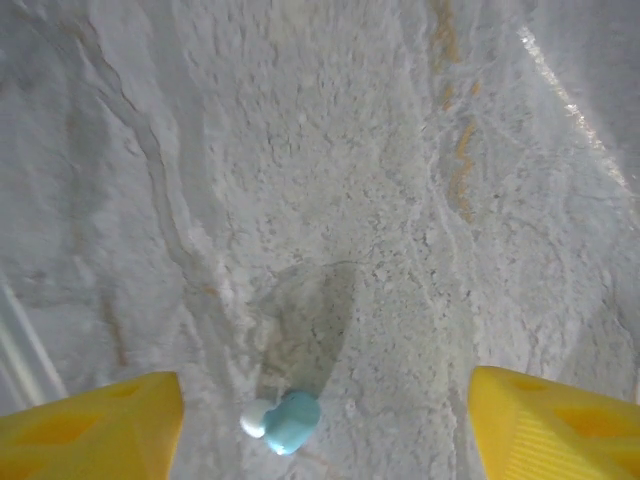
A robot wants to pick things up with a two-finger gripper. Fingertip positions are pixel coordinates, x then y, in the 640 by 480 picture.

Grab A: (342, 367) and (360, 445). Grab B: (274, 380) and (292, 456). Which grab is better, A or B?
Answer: B

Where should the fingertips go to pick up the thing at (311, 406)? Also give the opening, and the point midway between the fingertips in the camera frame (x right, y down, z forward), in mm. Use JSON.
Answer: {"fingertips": [[266, 368], [298, 469]], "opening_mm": 38, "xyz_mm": [-14, 64, 138]}

